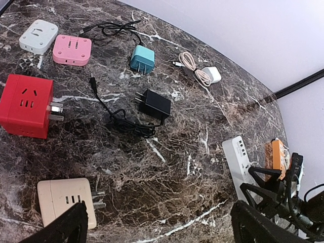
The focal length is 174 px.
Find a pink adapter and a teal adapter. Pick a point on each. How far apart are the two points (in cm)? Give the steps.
Pink adapter: pixel (72, 49), depth ≈ 24.6 cm
Teal adapter: pixel (142, 58), depth ≈ 30.3 cm
Offset in the image plane ≈ 11.1 cm
Depth offset = 30.3 − 24.6 = 5.7 cm
Total distance = √(offset in the image plane² + depth offset²) = √(11.1² + 5.7²) = 12.5 cm
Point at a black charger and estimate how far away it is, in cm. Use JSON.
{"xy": [154, 103], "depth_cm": 28.2}
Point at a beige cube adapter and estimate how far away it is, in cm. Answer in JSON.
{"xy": [63, 200], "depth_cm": 14.4}
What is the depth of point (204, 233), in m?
0.280
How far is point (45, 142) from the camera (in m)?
0.200
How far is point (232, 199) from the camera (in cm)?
35.0
